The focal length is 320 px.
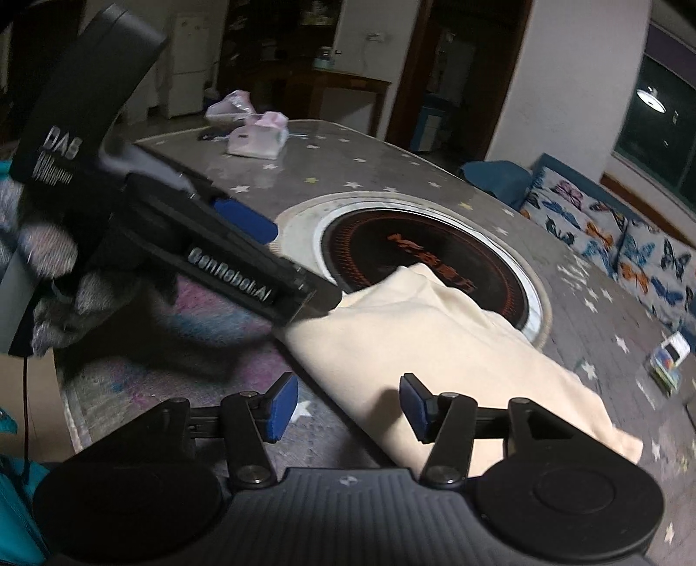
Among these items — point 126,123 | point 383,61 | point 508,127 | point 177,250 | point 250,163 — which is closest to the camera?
point 177,250

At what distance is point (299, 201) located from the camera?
1.233 ft

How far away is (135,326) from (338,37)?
3.17 m

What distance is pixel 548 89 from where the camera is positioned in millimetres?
1426

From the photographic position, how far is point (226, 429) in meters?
0.07

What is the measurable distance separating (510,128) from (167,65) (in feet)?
12.69

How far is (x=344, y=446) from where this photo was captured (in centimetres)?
16.7

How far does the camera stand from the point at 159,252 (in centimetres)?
10.0

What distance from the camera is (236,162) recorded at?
447mm

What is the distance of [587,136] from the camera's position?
1.40 m

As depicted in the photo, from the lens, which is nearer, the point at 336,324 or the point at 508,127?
the point at 336,324

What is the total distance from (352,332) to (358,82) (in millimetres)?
2432

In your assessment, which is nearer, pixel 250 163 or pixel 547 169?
pixel 250 163

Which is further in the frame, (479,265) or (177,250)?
(479,265)

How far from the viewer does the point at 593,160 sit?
1.44 metres

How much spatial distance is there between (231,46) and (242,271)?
4.76 metres

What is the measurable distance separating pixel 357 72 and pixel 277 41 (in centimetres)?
144.9

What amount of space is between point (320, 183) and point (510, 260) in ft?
0.92

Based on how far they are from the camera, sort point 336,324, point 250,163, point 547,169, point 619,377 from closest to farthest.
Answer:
1. point 336,324
2. point 619,377
3. point 250,163
4. point 547,169

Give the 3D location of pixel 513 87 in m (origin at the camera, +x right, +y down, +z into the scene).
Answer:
(1.089, -1.417, 1.586)

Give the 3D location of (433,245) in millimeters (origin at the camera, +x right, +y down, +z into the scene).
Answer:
(100, -65, 370)

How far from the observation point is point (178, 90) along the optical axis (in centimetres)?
294.1

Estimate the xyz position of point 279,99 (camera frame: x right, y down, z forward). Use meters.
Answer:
(-0.701, -2.024, 2.728)
